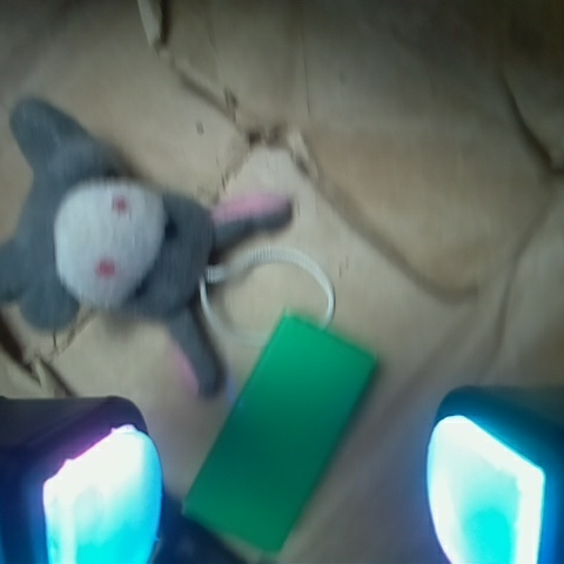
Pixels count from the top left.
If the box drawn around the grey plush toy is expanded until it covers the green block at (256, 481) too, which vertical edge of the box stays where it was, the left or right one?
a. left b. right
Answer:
a
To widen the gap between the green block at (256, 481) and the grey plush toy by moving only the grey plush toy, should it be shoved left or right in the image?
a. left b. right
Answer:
a
